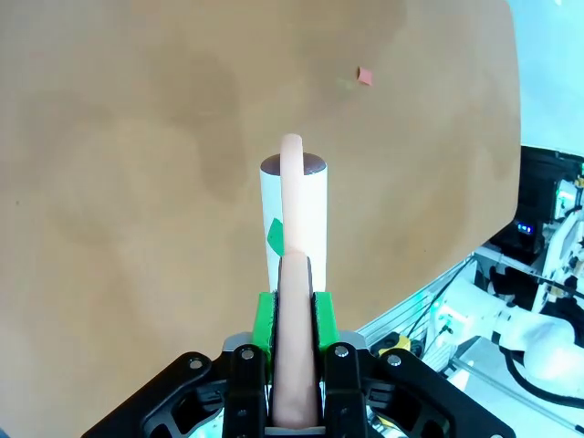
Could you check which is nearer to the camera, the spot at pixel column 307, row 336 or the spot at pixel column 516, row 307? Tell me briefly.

The spot at pixel column 307, row 336, it seems.

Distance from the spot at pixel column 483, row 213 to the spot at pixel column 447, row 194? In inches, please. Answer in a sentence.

It comes to 7.1 in.

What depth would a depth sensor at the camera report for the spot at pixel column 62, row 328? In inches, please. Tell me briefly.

About 11.0 in.

